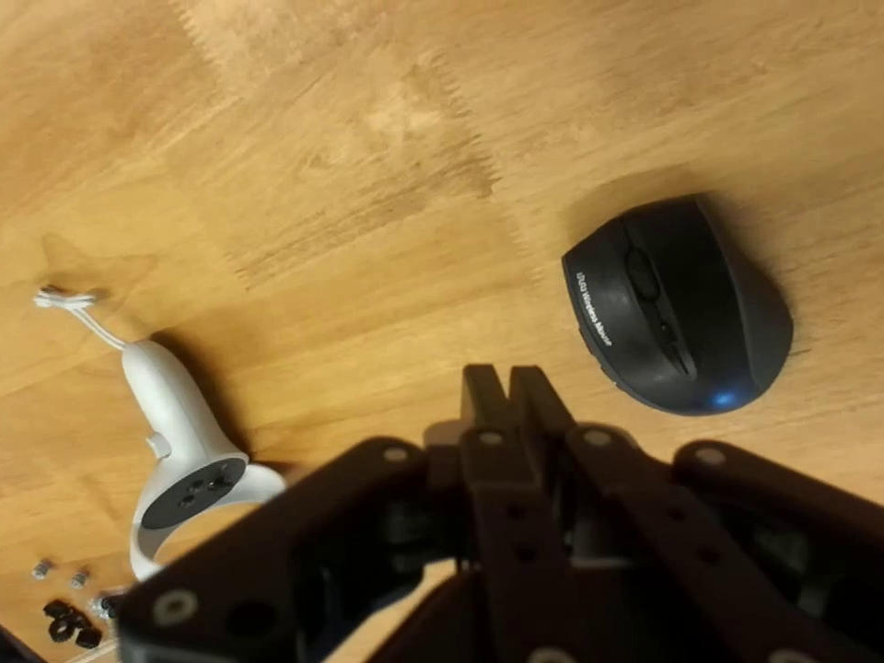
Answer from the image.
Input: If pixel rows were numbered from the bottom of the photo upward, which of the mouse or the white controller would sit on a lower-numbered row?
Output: the white controller
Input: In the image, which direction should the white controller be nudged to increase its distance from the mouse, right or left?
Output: left
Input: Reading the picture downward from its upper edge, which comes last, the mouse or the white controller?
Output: the white controller
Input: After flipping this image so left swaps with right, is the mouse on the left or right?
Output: left
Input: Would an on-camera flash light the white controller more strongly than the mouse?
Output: no
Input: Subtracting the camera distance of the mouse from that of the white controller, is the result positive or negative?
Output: positive
